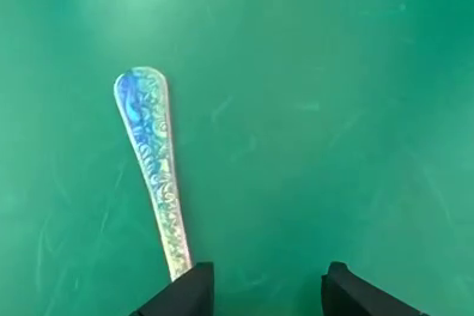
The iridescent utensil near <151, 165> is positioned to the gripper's left.
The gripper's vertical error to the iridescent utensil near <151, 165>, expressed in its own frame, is 0.028 m up.
